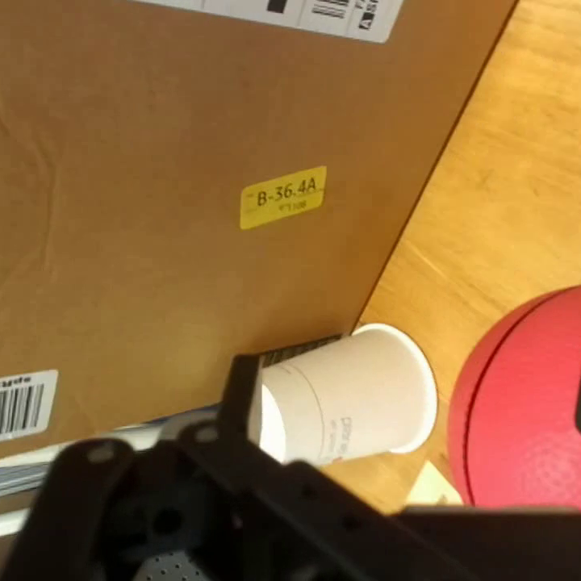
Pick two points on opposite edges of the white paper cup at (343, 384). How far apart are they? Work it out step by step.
True span ≈ 7.2 cm
Opposite edges: (337, 340), (354, 459)
Apparent span = sqrt((354 - 337)^2 + (459 - 340)^2) = 120 px
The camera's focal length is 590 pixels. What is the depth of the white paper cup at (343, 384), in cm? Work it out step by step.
Distance from the camera = focal length * true span / apparent span = 590 * 7.2 / 120 = 35.4 cm
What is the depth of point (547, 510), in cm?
9.7
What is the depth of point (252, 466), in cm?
10.1
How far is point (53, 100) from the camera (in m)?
0.20
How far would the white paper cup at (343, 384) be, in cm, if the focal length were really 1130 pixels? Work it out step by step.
Distance from the camera = focal length * true span / apparent span = 1130 * 7.2 / 120 = 67.8 cm
